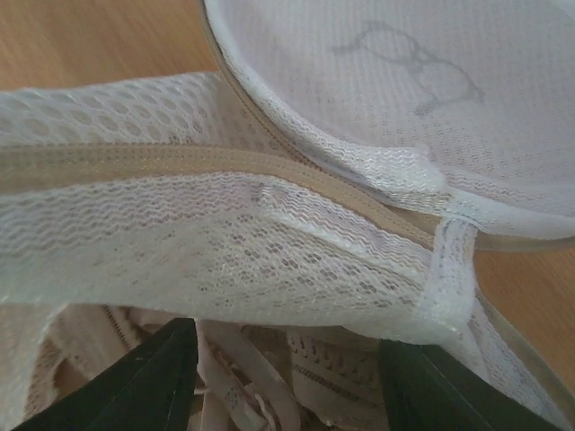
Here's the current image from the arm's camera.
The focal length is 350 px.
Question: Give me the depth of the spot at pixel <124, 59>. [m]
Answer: Around 0.18 m.

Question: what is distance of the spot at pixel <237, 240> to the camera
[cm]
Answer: Around 7 cm.

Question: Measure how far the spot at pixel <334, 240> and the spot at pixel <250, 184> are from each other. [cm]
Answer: Around 2 cm.

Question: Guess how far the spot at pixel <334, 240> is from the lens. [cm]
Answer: Around 7 cm.

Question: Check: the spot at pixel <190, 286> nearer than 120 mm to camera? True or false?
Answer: True.

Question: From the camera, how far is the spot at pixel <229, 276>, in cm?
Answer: Around 7 cm.

